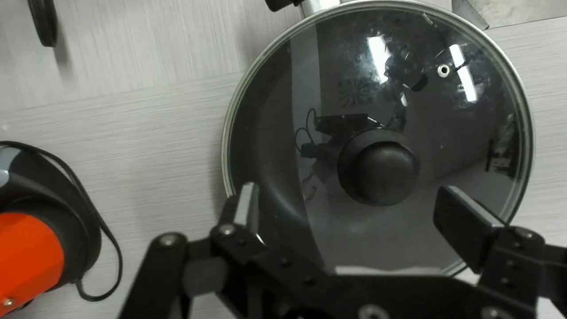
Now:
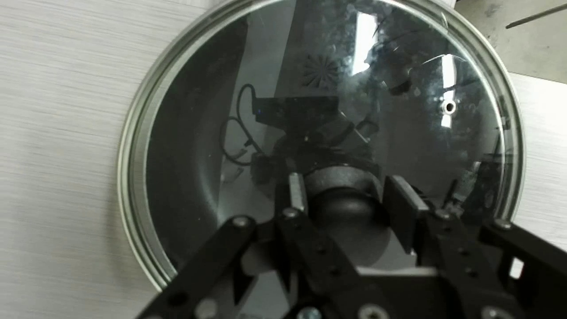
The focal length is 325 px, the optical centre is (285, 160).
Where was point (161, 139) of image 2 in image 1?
hidden
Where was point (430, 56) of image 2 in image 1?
[437, 52]
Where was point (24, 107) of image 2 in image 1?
[141, 189]
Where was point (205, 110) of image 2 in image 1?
[274, 156]
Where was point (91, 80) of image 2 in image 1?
[179, 154]
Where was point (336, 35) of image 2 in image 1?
[354, 67]
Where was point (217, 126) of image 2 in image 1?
[287, 164]
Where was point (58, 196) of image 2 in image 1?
hidden
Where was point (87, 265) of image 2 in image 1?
hidden
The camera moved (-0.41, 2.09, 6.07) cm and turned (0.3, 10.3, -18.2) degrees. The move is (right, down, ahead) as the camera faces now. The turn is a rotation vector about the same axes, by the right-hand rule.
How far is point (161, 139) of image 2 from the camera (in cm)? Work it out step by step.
Match in image 1: hidden, so can't triangulate
Estimated depth ≈ 21.3 cm
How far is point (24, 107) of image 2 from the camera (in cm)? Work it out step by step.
Match in image 1: (141, 189)
Lens distortion: small
Corrected for the turn = (141, 189) rotated by (-0.3, -10.3, 18.2) degrees = (63, 133)
Disparity in x = 63 - 24 = 39 px
Pixels from centre = 63 - 285 = -222 px
Depth = (focal length * move right - pixels from centre * move ahead) / disparity = (325 * (-0.41) - (-222) * 6.07) / 39 = (-133.25 - (-1347.54)) / 39 = 1214.29 / 39 = 31.1 cm
